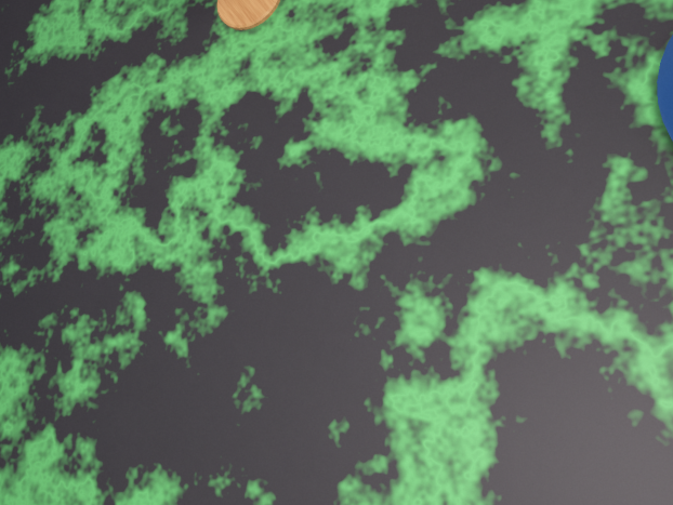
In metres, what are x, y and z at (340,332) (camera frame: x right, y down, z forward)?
(0.004, 0.070, 0.565)

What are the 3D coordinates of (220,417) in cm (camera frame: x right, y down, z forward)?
(-10.5, 15.0, 59.0)

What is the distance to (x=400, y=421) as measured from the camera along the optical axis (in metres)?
0.523

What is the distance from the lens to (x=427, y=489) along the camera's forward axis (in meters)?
0.499

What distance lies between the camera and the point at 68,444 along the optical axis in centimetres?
65.0

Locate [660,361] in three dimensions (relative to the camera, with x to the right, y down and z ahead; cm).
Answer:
(23.5, 7.9, 45.8)

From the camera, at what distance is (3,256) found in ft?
2.482

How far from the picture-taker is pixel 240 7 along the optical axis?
2.310 feet

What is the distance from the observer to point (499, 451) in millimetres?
486

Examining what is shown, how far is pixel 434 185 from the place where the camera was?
0.567 metres

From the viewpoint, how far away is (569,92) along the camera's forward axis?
21.28 inches

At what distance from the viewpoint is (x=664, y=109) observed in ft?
1.588
